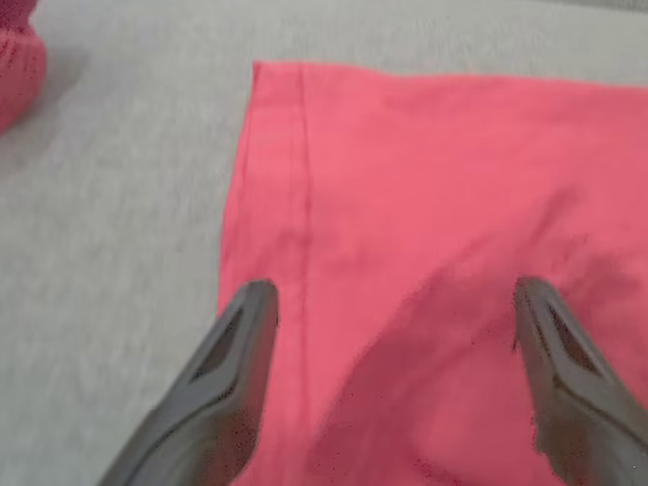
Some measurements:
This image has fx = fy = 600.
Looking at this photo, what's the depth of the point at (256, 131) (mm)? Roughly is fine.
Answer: Its depth is about 196 mm.
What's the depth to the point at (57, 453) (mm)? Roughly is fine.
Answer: About 124 mm from the camera.
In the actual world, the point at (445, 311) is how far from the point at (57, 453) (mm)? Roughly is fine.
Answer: Close to 87 mm.
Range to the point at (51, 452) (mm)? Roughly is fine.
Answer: The camera is 124 mm from the point at (51, 452).
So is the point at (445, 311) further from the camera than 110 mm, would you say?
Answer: Yes.
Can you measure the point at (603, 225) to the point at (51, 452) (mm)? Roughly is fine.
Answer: My estimate is 147 mm.
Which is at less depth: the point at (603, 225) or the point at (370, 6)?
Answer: The point at (603, 225) is nearer.
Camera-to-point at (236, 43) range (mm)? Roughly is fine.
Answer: Roughly 252 mm.
